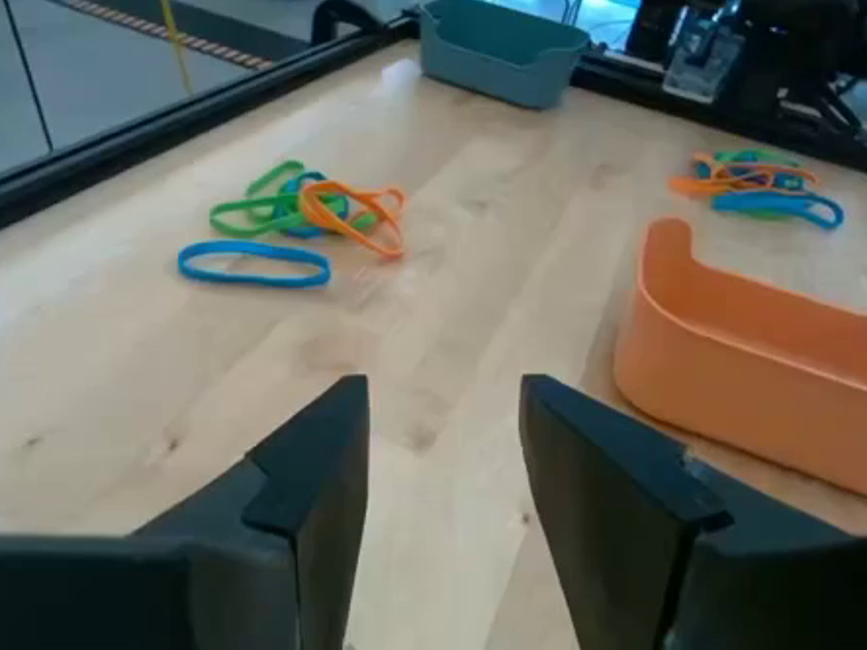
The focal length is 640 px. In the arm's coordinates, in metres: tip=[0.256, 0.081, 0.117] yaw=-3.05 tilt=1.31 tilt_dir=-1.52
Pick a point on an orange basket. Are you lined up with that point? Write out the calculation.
Orange basket: at (809, 382)
Spot straight below the gripper: below the image
Offset right in the image ~ 0.164 m
Offset up in the image ~ 0.101 m
Image right, in the arm's axes = (cos(yaw), sin(yaw)) = (cos(-3.05), sin(-3.05)) = (-0.996, -0.091)
Image up, in the arm's axes = (-sin(yaw), cos(yaw)) = (0.091, -0.996)
Move = offset right * image right + offset up * image up = 0.164 * (-0.996, -0.091) + 0.101 * (0.091, -0.996) = (-0.154, -0.116) m
Target = tip + move = (0.256, 0.081) + (-0.154, -0.116) = (0.102, -0.035) m
Length of the move = sqrt((-0.154)**2 + (-0.116)**2) = 0.193 m
Lined up (within 0.02 m)? 0.193 >= 0.02, so no
